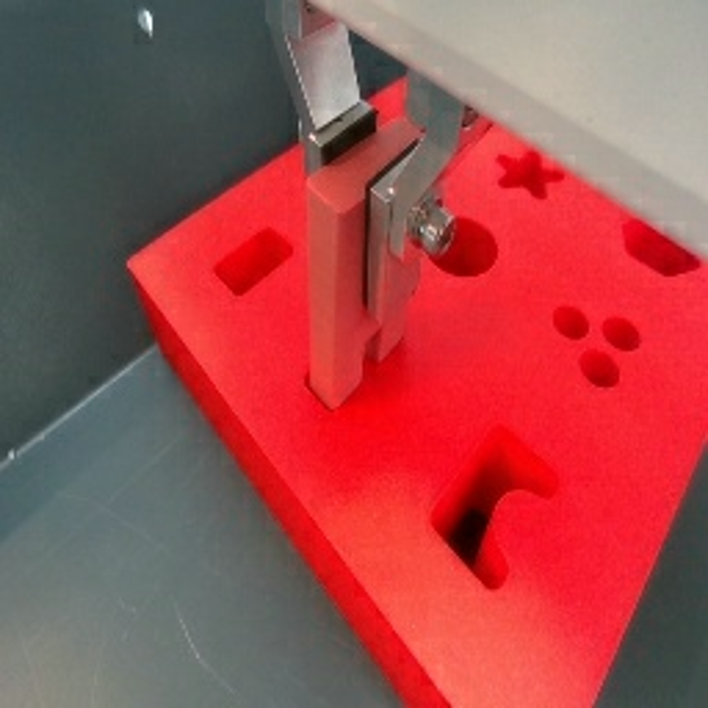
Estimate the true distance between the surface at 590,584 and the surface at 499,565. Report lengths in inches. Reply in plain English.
Close to 1.0 in.
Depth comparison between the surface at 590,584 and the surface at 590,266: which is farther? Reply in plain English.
The surface at 590,266 sits farther back.
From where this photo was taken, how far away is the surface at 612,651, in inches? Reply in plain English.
Maybe 4.7 in.
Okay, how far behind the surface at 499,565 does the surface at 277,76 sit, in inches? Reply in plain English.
by 5.2 in
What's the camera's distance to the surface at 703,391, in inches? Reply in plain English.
Close to 6.4 in.
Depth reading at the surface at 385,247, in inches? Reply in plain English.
The depth is 4.9 in.
